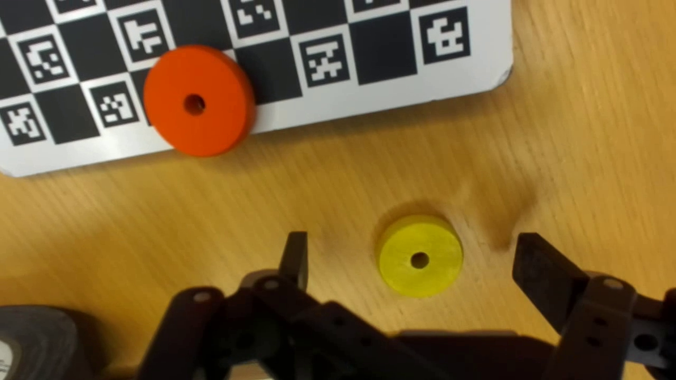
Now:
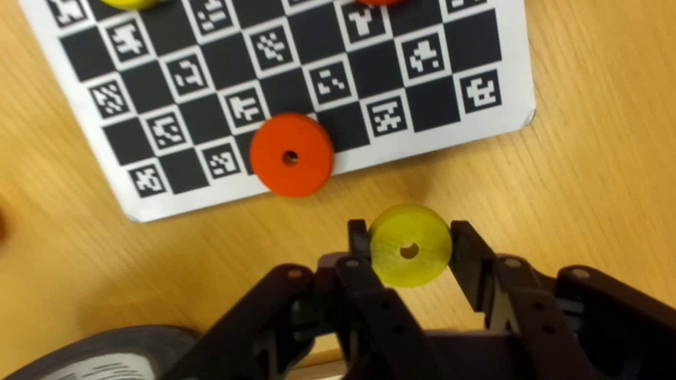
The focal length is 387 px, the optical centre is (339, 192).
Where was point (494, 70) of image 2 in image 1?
[463, 8]
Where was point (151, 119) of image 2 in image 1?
[25, 43]
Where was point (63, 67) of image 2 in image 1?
out of view
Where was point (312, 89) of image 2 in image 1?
[231, 17]
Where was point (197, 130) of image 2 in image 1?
[83, 61]
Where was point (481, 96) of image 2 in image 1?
[446, 42]
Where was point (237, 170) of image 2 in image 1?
[135, 118]
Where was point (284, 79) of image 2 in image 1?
[195, 1]
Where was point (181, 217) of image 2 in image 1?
[72, 176]
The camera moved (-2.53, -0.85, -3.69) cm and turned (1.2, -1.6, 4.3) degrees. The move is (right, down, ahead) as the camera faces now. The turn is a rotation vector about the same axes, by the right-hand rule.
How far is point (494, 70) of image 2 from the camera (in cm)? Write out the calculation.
In image 1: (463, 8)
Lens distortion: small
Without the rotation = (463, 8) rotated by (-1.2, 1.6, -4.3) degrees = (460, 7)
Shift in y = 7 - 70 = -63 px
Pixels from centre = 7 - 192 = -185 px
Depth = (focal length × move down - pixels from centre × move ahead) / shift = (387 × (-0.85) - (-185) × (-3.69)) / (-63) = (-328.95 - 682.65) / (-63) = -1011.6 / (-63) = 16.1 cm
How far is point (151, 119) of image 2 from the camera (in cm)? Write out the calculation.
In image 1: (25, 43)
Lens distortion: small
Without the rotation = (25, 43) rotated by (-1.2, 1.6, -4.3) degrees = (35, 78)
Shift in x = 35 - 151 = -116 px
Pixels from centre = 35 - 339 = -304 px
Depth = (focal length × move right - pixels from centre × move ahead) / shift = (387 × (-2.53) - (-304) × (-3.69)) / (-116) = (-979.11 - 1121.76) / (-116) = -2100.87 / (-116) = 18.1 cm
